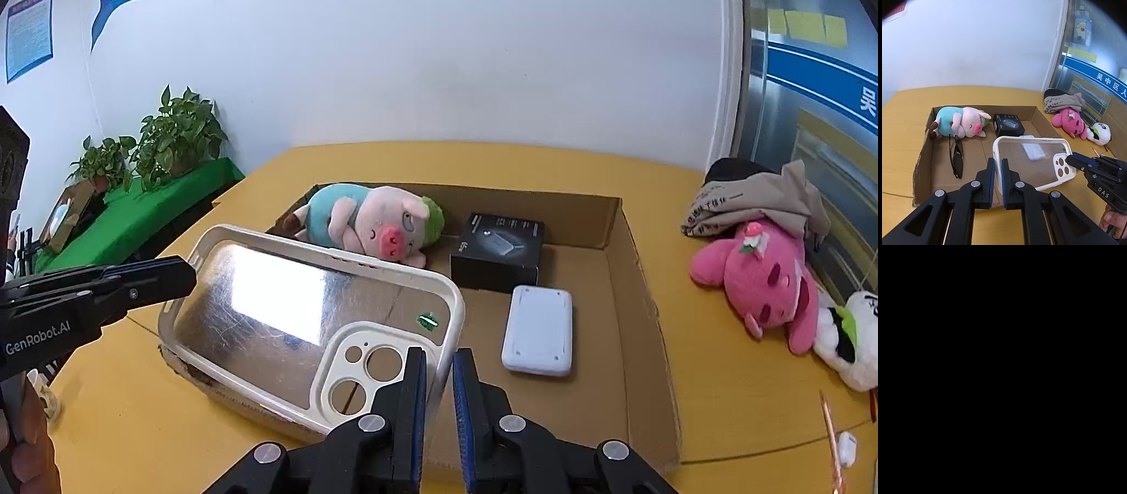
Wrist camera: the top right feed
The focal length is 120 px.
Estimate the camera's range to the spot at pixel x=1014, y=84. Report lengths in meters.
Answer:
0.975
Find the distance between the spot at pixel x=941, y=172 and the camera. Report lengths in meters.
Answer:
0.260
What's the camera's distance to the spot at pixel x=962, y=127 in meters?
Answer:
0.350
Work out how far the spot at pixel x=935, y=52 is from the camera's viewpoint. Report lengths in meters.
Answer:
0.604
